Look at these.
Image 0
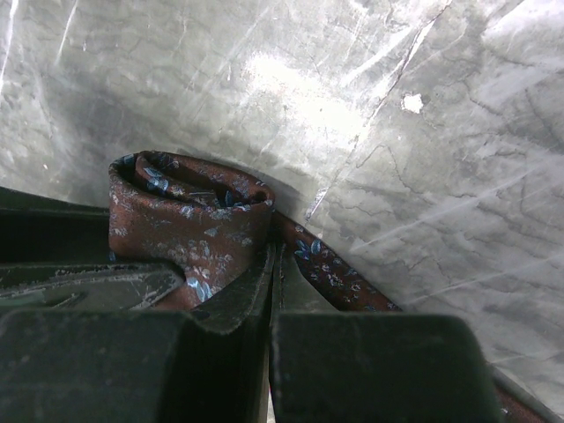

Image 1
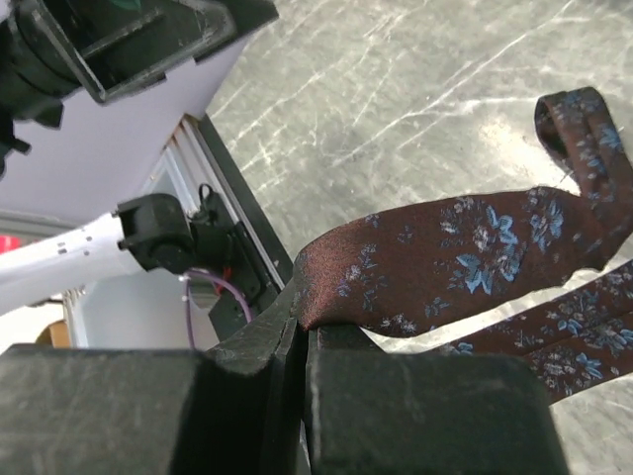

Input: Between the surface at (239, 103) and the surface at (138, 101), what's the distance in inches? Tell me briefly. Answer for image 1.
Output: It comes to 7.2 inches.
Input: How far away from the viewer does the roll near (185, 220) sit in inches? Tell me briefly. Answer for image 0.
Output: Roughly 4.8 inches from the viewpoint.
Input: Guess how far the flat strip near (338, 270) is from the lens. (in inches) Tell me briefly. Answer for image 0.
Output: 5.5 inches, roughly.
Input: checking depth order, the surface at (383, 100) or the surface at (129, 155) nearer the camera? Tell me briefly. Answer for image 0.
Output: The surface at (383, 100) is nearer the lens.
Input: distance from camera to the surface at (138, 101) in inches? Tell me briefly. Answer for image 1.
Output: I'd estimate 25.5 inches.
